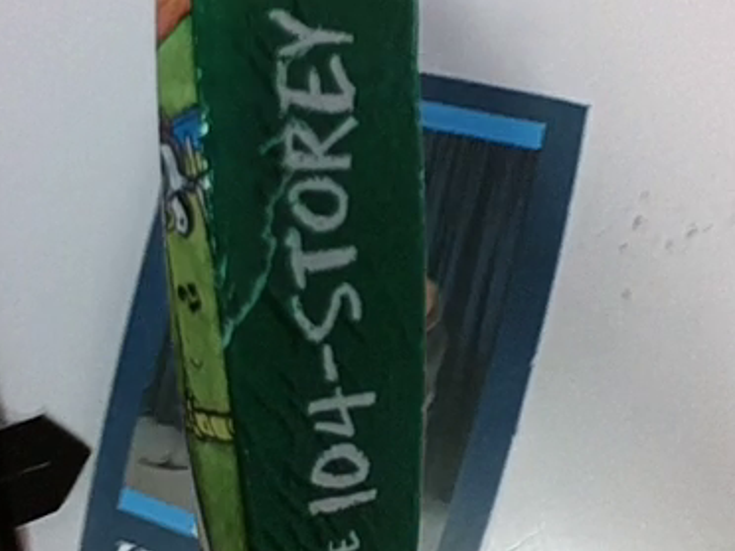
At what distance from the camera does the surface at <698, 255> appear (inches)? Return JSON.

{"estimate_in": 11.2}

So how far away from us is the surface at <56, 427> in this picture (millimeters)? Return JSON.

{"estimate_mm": 336}

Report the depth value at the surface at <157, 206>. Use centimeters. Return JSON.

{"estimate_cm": 34.1}

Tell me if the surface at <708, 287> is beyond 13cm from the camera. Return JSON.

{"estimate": true}

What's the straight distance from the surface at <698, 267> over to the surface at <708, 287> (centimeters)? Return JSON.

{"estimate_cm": 1.0}

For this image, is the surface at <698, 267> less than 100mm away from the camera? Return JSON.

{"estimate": false}

